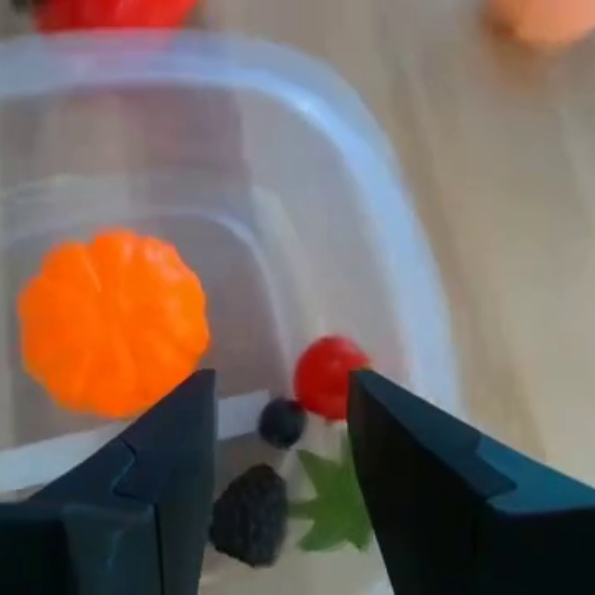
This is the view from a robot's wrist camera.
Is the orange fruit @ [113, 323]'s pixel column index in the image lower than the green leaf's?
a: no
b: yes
b
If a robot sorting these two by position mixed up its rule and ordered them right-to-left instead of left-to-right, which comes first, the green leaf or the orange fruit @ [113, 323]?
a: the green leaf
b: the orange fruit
a
